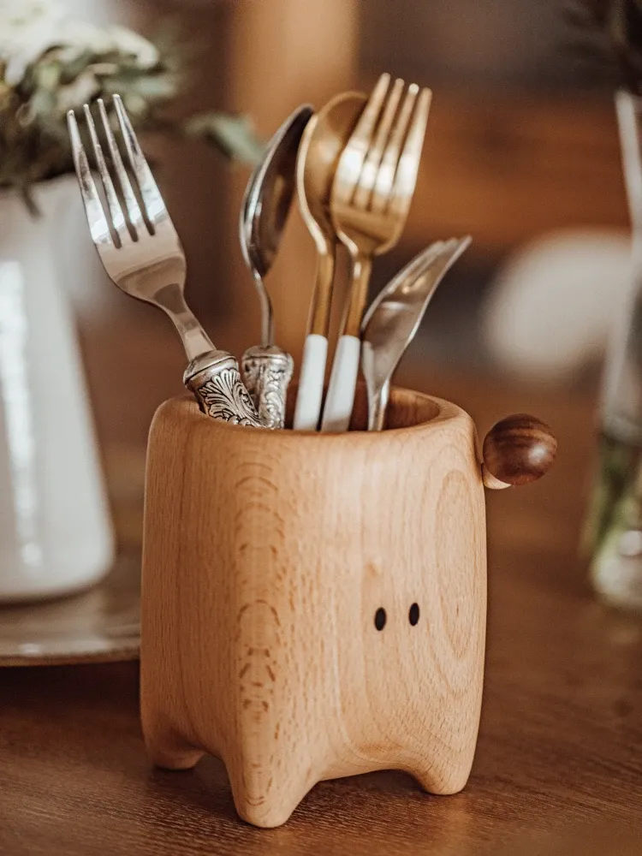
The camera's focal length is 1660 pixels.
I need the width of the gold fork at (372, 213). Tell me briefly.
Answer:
Maybe 0.9 in.
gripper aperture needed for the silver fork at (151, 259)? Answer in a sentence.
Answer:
I'd say 0.8 in.
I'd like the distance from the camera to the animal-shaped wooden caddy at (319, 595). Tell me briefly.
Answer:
Roughly 17.2 in from the viewpoint.
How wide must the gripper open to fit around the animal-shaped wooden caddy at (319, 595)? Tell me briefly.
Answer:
Somewhere near 4.1 in.
